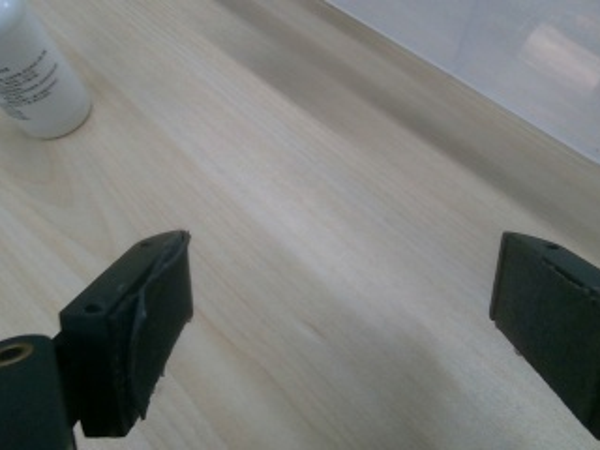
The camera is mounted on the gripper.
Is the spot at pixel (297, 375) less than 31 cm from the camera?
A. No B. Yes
B.
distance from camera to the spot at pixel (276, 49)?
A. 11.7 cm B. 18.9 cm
B.
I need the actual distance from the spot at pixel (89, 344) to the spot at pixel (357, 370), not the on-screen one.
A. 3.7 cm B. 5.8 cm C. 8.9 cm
C.
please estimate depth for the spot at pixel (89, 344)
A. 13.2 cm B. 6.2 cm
B.
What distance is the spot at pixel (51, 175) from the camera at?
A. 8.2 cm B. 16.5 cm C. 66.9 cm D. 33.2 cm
B.
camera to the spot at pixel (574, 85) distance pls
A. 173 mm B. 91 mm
A.
